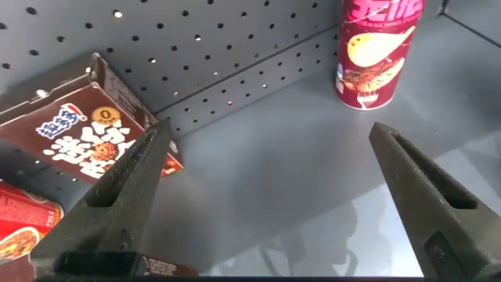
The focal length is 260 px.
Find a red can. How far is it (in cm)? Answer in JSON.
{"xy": [380, 20], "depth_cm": 19.5}
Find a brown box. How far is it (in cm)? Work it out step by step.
Pixel: (75, 117)
Endpoints: (33, 154), (114, 73)
Size in the image = √((114 − 33)² + (154 − 73)²) = 115 px
True size ≈ 9.7 cm
Distance = focal length × true size / size in the image = 260 × 9.7 / 115 = 21.9 cm
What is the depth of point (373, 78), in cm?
24.3
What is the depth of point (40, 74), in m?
0.218
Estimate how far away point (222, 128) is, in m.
0.330
